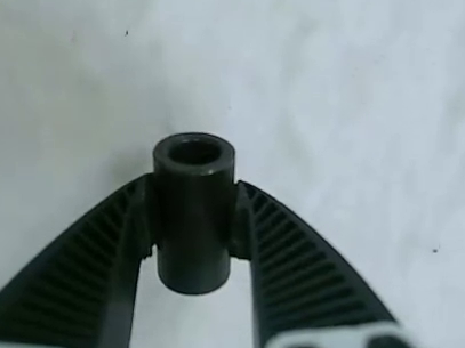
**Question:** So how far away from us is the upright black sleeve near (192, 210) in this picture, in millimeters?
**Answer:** It's roughly 117 millimeters from the lens.

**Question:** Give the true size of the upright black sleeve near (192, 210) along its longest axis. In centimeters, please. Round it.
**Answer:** Around 4 centimeters, longest side.

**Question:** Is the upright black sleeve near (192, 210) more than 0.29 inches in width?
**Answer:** yes

